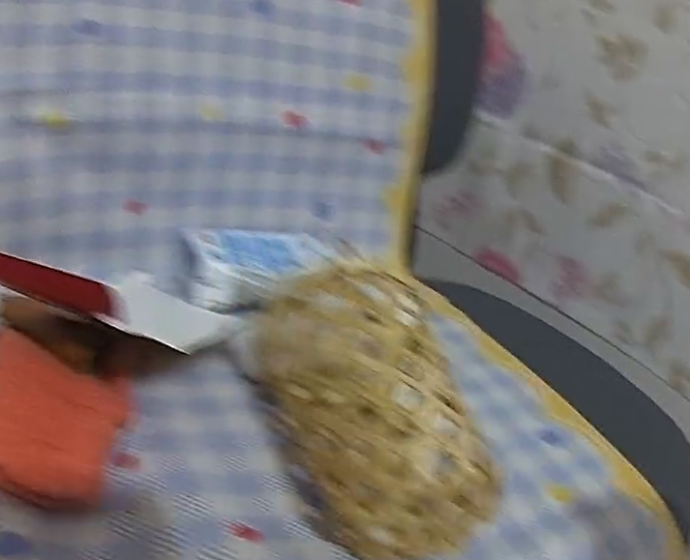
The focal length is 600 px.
Of the pair the surface at x=68, y=191 and the torn red-and-white cardboard box at x=45, y=282, the one farther out is the surface at x=68, y=191.
Comparing the surface at x=19, y=136 with the blue-white carton at x=248, y=263, the nearer to the camera is the surface at x=19, y=136.
Of the two, the surface at x=313, y=2 and the checked cloth at x=64, y=74, the one nearest the camera is the checked cloth at x=64, y=74.
